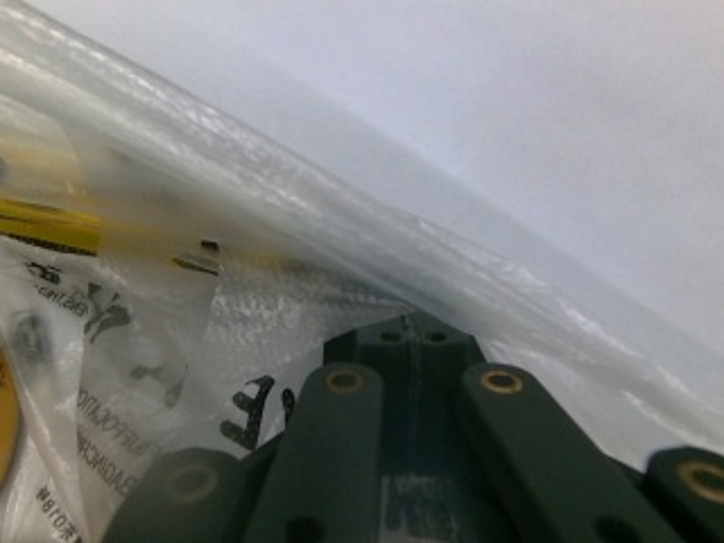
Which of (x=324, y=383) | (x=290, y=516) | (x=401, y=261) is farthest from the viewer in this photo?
(x=401, y=261)

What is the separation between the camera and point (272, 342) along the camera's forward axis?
117 mm

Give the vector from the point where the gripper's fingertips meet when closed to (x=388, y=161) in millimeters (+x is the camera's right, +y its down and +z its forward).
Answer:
(1, -36, 21)

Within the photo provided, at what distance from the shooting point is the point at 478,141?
132mm

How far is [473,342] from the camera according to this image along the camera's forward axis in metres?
0.09

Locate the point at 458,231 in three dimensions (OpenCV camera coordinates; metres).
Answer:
(0.021, -0.009, 0.109)

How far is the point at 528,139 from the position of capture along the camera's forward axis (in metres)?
0.13

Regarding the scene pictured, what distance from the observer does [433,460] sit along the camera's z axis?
0.08 metres

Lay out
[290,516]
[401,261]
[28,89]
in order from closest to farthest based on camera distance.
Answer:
[290,516], [401,261], [28,89]

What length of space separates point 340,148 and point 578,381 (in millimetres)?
81

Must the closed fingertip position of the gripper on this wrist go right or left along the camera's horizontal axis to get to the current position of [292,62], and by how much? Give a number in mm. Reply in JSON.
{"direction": "left", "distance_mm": 27}

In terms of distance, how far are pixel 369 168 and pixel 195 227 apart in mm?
50

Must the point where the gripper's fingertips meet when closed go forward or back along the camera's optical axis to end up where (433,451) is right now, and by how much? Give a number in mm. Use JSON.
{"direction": "back", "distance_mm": 32}

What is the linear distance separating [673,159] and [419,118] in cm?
6.4

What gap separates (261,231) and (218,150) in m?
0.03

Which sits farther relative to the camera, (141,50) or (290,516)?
(141,50)

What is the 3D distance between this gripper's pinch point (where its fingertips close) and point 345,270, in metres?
0.01

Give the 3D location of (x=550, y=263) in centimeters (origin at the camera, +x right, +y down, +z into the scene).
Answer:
(4.5, -0.2, 11.8)

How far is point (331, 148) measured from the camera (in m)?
0.13

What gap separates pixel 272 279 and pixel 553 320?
66 millimetres

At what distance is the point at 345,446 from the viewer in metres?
0.06

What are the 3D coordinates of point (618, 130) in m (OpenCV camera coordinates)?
(0.066, -0.037, 0.128)

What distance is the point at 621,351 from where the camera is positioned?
3.83 inches

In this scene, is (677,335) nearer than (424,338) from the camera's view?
No

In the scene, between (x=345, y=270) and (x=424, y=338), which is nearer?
(x=424, y=338)

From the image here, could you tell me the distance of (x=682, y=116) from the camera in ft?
0.42

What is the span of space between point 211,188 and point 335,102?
4.4 centimetres
